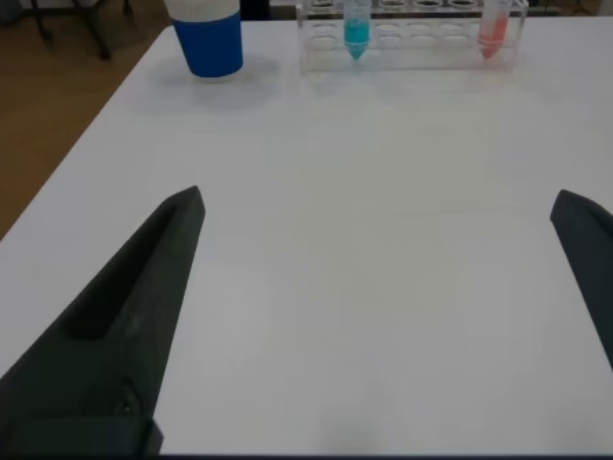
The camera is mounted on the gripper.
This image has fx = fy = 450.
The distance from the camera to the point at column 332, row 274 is 29.1 cm.
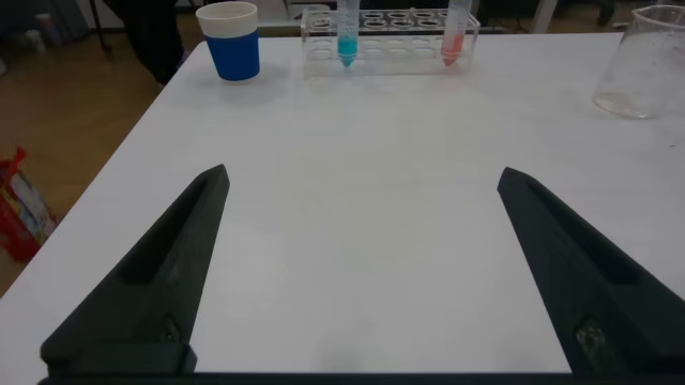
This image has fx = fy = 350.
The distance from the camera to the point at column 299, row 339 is 22.7 cm.
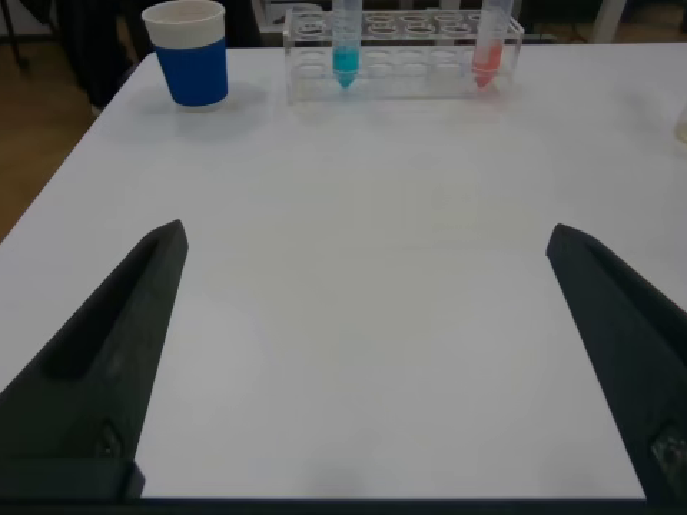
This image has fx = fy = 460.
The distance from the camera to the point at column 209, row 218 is 35.3 cm.
